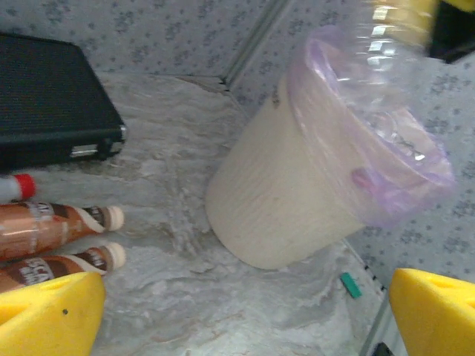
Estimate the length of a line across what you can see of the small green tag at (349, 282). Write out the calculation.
Real span ≈ 5.5 cm
Opposite edges: (343, 273), (358, 297)
Span in pixels = √((358 - 343)² + (297 - 273)²) = 28 px
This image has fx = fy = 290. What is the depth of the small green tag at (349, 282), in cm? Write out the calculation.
Depth = focal length · real span / span in pixels = 290 · 5.5 / 28 = 57.0 cm
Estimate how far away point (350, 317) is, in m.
0.56
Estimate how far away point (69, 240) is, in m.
0.33
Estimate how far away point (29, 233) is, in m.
0.29
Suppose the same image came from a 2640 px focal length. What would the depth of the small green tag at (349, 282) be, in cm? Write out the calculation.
Depth = focal length · real span / span in pixels = 2640 · 5.5 / 28 = 518.6 cm
